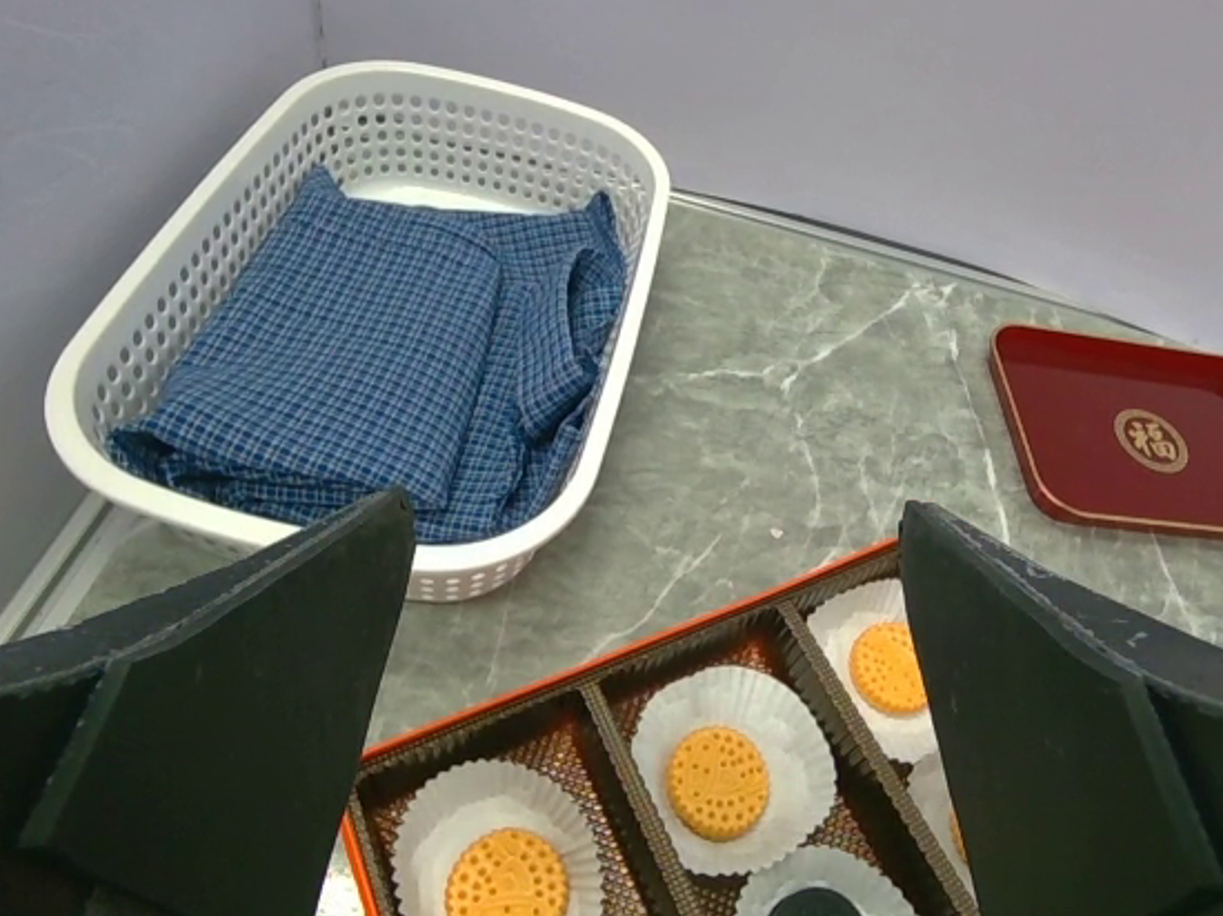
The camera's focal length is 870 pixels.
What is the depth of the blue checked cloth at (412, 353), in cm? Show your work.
True size ~ 20.4 cm
Edge pixels: (207, 323), (596, 380)
Size in pixels = sqrt((596 - 207)**2 + (380 - 323)**2) = 393 px
Depth = focal length * true size / size in pixels = 870 * 20.4 / 393 = 45.2 cm
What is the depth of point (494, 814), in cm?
36.7
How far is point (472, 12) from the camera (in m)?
0.606
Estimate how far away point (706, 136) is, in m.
0.664
